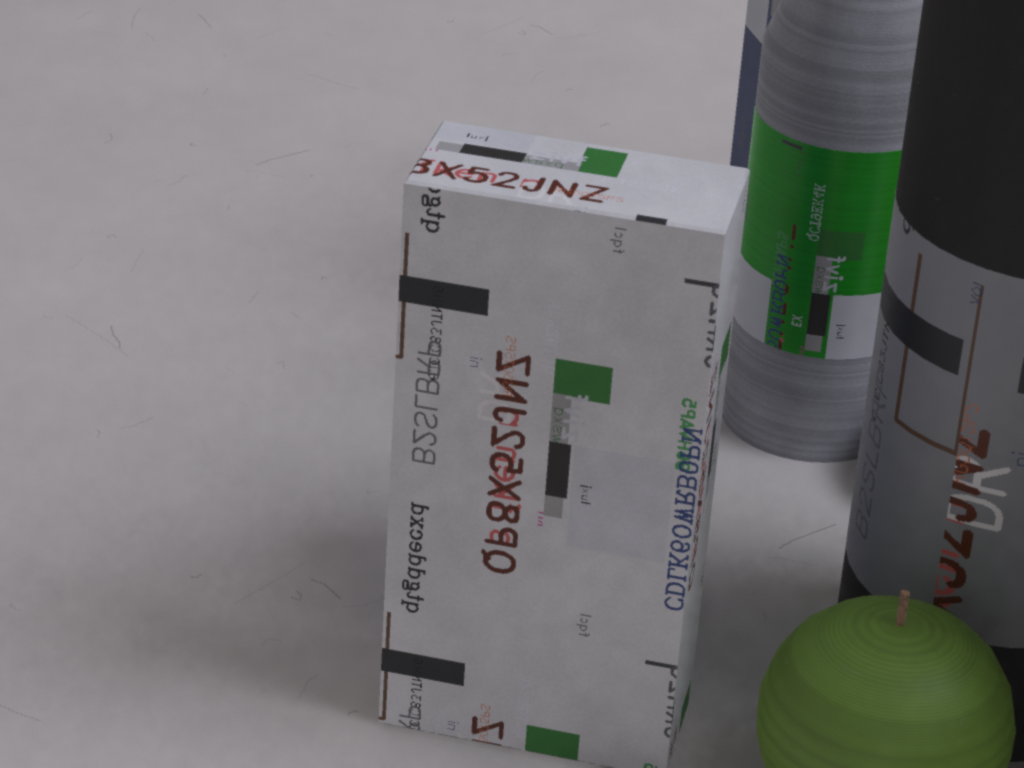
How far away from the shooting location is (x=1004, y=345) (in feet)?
2.519

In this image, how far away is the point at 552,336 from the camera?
75.6 cm

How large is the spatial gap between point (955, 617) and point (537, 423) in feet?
0.419

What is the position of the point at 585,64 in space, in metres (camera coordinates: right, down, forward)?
(0.032, -0.137, 1.243)

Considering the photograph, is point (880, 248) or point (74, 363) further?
point (74, 363)

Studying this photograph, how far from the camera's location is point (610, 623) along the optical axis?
2.609 feet

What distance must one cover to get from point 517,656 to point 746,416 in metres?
0.195

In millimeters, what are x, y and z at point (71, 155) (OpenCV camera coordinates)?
(-173, -90, 1137)

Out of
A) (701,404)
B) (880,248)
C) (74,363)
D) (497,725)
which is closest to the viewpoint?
(701,404)

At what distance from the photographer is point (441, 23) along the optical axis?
1.272 m

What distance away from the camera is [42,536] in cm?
90.4

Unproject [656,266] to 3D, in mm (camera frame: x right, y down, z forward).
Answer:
(37, -30, 739)

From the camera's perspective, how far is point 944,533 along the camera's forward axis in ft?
2.632

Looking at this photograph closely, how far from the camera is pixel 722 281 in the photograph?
0.743m

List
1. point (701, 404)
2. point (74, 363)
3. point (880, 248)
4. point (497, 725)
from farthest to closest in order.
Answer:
point (74, 363) > point (880, 248) > point (497, 725) > point (701, 404)

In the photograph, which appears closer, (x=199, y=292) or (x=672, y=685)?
(x=672, y=685)

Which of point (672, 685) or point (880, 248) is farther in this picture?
point (880, 248)

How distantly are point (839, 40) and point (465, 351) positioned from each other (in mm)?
203

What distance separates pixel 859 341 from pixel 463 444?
0.214 metres

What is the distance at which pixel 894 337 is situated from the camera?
31.39 inches

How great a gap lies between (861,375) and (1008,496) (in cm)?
17.2

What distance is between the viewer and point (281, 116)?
1179 millimetres
